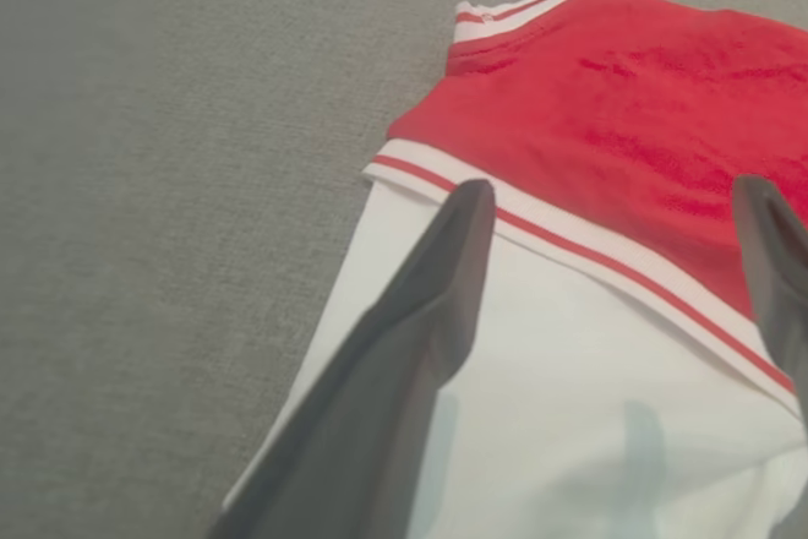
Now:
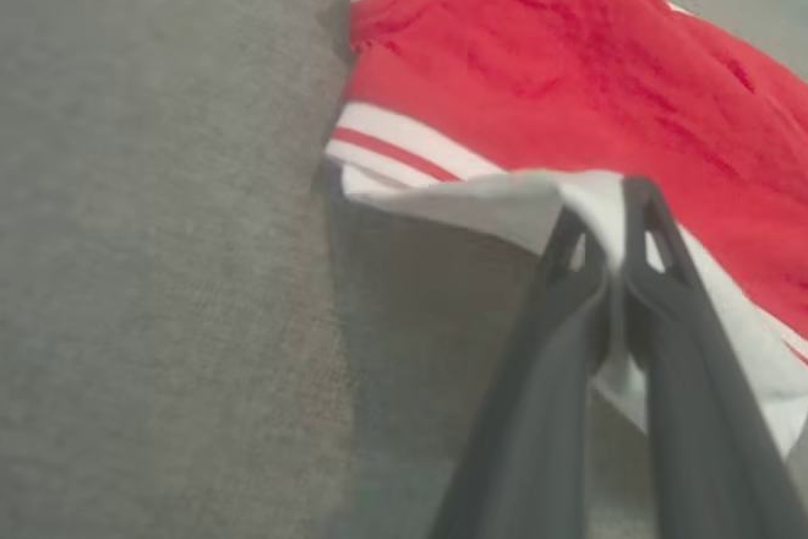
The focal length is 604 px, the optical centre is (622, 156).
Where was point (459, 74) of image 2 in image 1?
[649, 178]
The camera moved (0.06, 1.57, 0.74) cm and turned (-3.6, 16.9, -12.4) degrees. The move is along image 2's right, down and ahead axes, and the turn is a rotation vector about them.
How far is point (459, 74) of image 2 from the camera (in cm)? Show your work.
Same point in image 1: (649, 178)
Lens distortion: small
With the camera's turn undone = (649, 178) rotated by (3.6, -16.9, 12.4) degrees = (468, 126)
Shift in y = 126 - 74 = 52 px
Pixels from centre = 126 - 156 = -30 px
Depth = (focal length * move down - pixels from centre * move ahead) / shift = (604 * 1.57 - (-30) * 0.74) / 52 = (948.28 - (-22.2)) / 52 = 970.48 / 52 = 18.7 cm
